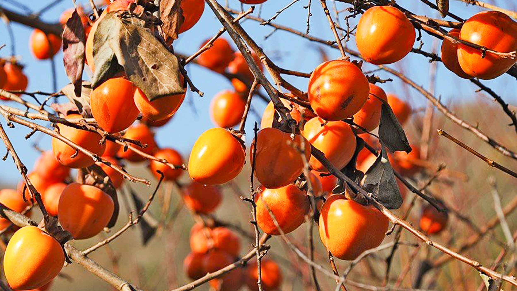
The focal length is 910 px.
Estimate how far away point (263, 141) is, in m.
0.82
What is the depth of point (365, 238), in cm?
85.1
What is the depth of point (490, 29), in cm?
86.0
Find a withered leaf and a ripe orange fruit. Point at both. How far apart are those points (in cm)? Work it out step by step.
Withered leaf: at (134, 56), depth ≈ 80.1 cm
Ripe orange fruit: at (350, 227), depth ≈ 84.2 cm
Offset in the image plane ≈ 24.8 cm
Depth offset = 84.2 − 80.1 = 4.1 cm
Straight-line distance = √(offset in the image plane² + depth offset²) = √(24.8² + 4.1²) = 25.1 cm
